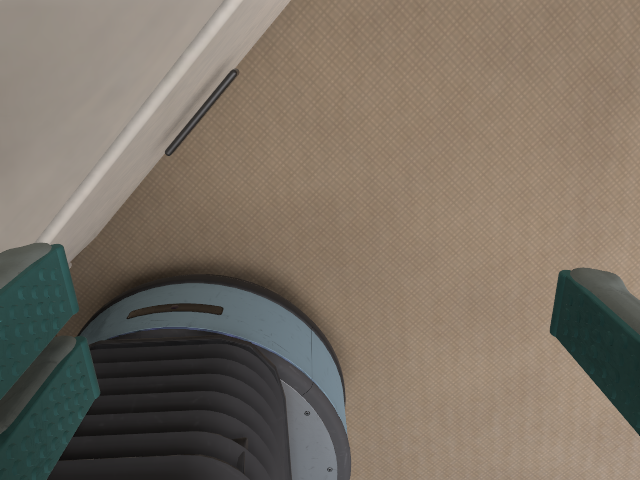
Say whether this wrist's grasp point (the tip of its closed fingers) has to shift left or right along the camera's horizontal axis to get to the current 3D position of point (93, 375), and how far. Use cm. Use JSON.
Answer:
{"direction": "left", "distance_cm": 5.9}

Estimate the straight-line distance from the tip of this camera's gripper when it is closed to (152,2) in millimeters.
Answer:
116

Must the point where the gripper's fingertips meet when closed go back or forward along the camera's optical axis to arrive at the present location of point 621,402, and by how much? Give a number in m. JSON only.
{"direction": "back", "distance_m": 0.026}

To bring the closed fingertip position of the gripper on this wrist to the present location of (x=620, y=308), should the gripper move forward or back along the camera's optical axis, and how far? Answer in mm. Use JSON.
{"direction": "back", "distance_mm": 23}

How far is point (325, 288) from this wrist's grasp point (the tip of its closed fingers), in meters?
0.806

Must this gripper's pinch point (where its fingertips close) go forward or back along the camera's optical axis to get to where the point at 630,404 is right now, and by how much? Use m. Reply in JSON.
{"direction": "back", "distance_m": 0.029}

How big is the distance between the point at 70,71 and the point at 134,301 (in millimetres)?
702

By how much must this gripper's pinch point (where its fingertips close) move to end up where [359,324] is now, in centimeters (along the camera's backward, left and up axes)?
(-83.3, -7.5, -14.1)

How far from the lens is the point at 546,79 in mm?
806

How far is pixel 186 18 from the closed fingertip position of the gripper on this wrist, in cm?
16.2

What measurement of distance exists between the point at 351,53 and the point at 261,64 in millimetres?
139

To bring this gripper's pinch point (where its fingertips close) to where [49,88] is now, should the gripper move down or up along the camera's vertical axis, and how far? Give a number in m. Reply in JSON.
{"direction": "up", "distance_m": 0.061}

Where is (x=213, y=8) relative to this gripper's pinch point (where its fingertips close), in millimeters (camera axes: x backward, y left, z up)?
(-133, 55, 138)

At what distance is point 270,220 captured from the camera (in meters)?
0.882

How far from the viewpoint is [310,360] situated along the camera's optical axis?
2.556 feet

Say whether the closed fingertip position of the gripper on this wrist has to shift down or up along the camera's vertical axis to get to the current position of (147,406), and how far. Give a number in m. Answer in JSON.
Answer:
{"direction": "down", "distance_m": 0.168}

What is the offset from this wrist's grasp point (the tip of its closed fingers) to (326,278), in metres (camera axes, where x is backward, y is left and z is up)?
(-0.795, -0.012, -0.052)

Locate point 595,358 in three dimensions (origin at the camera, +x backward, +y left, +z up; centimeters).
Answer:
(-11.4, -6.1, -2.6)

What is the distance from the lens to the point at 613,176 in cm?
86.8

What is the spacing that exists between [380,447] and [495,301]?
401 millimetres
